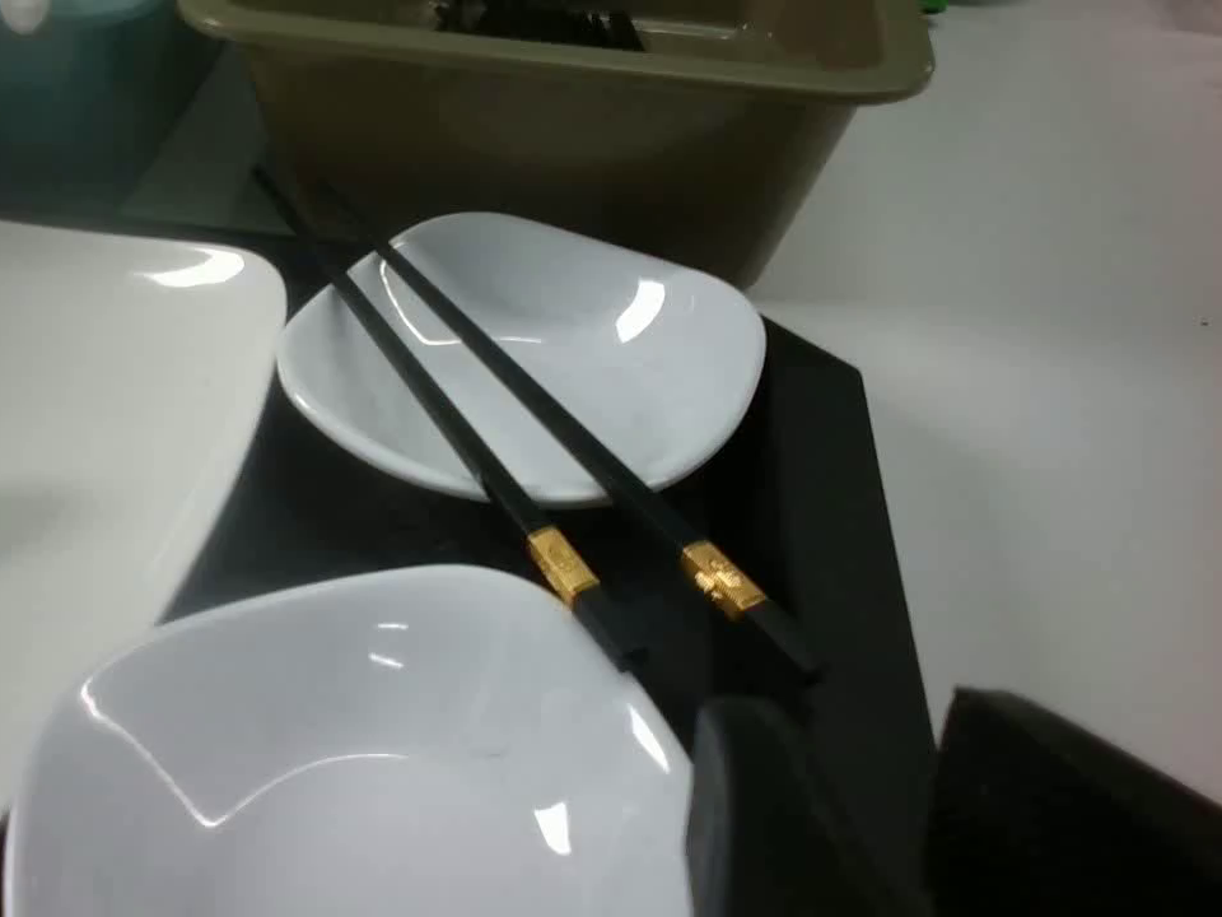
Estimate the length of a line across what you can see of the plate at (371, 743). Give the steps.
Actual size ≈ 12.5 cm
Opposite edges: (40, 741), (676, 741)
Apparent size = 676 - 40 = 636 px
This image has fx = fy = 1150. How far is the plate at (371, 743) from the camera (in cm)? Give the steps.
Distance from the camera = focal length * actual size / apparent size = 1150 * 12.5 / 636 = 22.6 cm
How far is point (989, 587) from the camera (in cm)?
30.5
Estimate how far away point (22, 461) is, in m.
0.317
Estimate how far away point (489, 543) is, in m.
0.304
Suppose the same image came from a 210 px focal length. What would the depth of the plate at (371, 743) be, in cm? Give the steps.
Distance from the camera = focal length * actual size / apparent size = 210 * 12.5 / 636 = 4.1 cm
